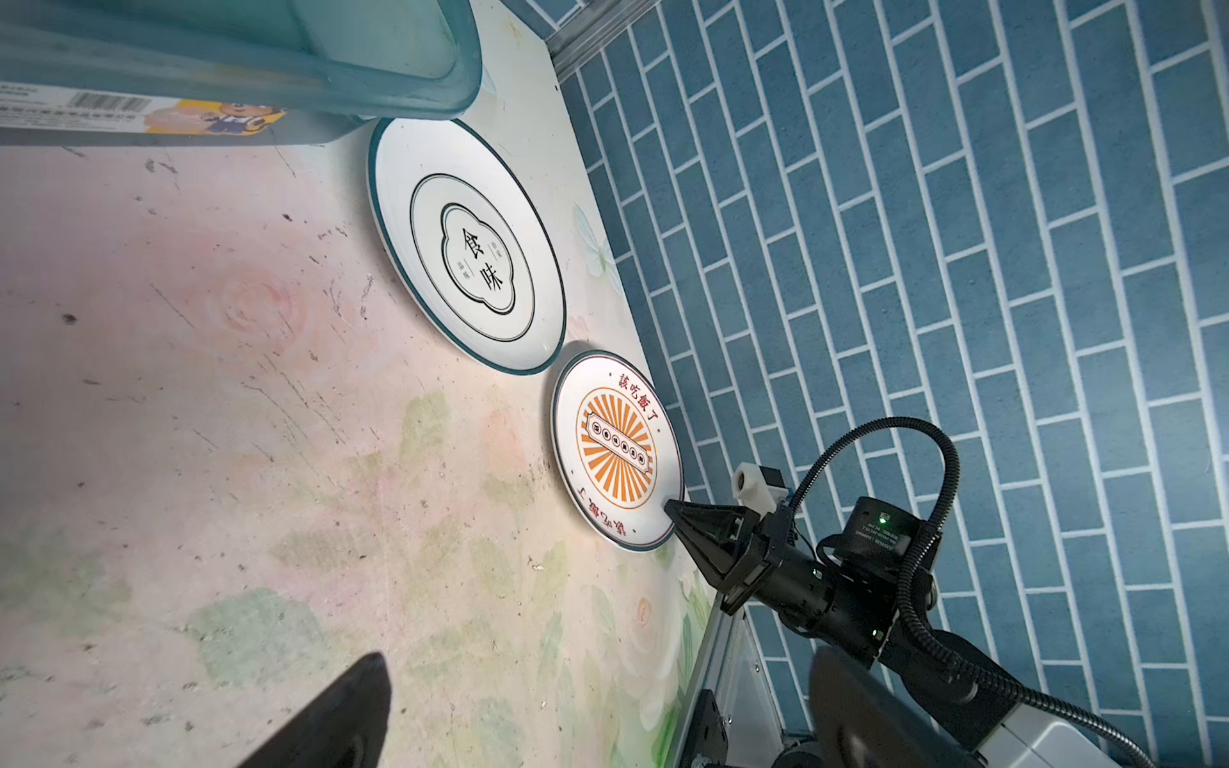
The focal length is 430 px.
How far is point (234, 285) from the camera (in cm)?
18.2
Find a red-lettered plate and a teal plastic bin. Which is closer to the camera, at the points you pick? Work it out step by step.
Red-lettered plate: pixel (616, 443), depth ≈ 43.4 cm
Teal plastic bin: pixel (155, 70), depth ≈ 10.5 cm
Compare the depths: 10.5 < 43.4
Closer: teal plastic bin
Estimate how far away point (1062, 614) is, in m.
0.507
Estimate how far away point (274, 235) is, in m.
0.201
